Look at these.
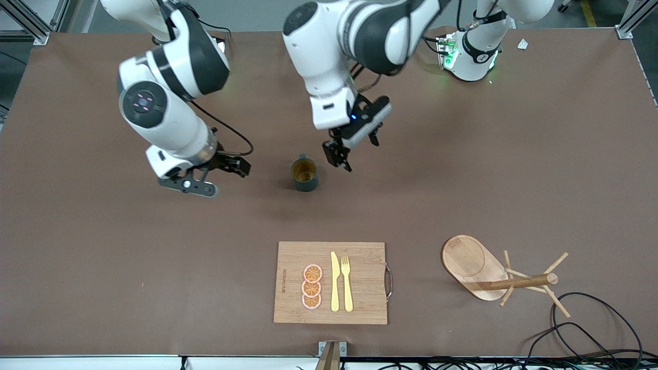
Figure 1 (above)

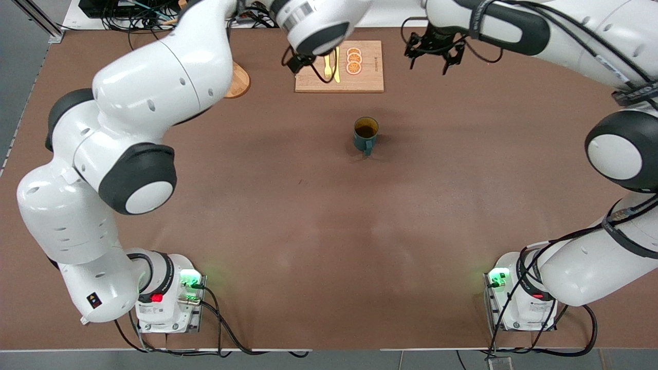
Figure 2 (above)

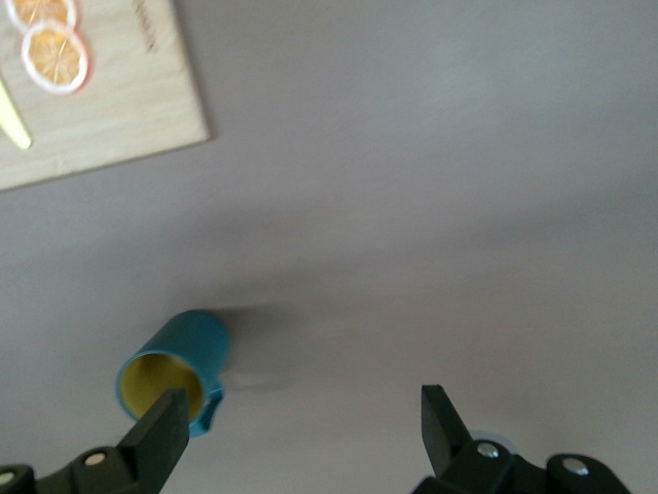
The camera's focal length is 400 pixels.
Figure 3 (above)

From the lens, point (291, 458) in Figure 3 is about 47 centimetres away.
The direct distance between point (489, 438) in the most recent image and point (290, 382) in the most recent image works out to 24 centimetres.
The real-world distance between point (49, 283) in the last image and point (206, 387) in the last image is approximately 22 centimetres.
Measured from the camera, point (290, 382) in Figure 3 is 44 centimetres away.
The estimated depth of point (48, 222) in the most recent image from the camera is 40 centimetres.
